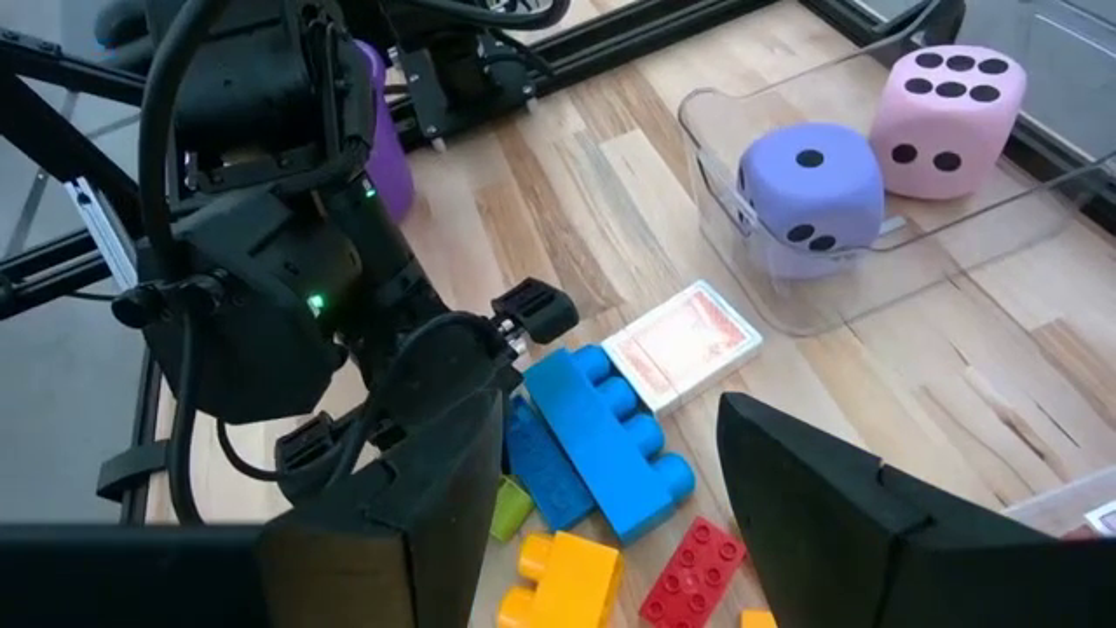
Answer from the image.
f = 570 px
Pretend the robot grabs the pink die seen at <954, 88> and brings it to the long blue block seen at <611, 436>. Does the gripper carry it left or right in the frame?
Left.
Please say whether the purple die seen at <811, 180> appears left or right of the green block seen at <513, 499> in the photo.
Right.
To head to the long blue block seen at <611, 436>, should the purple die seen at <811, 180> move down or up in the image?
Down.
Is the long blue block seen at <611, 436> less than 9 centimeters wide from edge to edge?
Yes.
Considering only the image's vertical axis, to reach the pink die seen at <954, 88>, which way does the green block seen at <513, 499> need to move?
Up.
